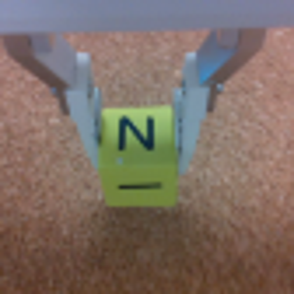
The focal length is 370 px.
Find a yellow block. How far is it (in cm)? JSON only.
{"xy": [138, 159], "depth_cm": 16.8}
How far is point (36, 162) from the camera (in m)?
0.24
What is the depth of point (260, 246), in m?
0.21
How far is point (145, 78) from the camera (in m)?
0.28
